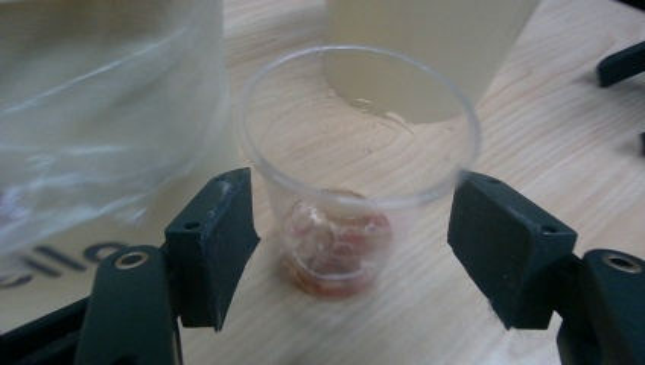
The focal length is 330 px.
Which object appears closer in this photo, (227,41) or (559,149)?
(559,149)

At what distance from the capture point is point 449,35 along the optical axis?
0.186 meters

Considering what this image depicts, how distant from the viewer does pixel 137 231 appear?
11.0cm

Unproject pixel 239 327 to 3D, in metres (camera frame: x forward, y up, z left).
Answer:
(0.146, -0.065, 0.036)

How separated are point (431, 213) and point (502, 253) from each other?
111 mm

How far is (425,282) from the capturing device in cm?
16.2

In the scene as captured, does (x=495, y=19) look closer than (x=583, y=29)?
Yes

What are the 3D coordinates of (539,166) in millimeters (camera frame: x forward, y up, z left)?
(211, 10, -141)

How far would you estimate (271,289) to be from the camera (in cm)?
15.7

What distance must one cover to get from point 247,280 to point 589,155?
0.233m

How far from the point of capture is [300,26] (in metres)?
0.314

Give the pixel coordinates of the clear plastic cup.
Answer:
(358,161)

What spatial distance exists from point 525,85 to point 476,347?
0.217 meters

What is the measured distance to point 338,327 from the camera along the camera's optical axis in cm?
14.7

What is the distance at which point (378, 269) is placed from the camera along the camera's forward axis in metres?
0.157

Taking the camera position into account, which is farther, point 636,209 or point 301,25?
point 301,25

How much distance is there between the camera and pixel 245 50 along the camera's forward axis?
28.4 cm

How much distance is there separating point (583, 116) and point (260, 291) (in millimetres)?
262
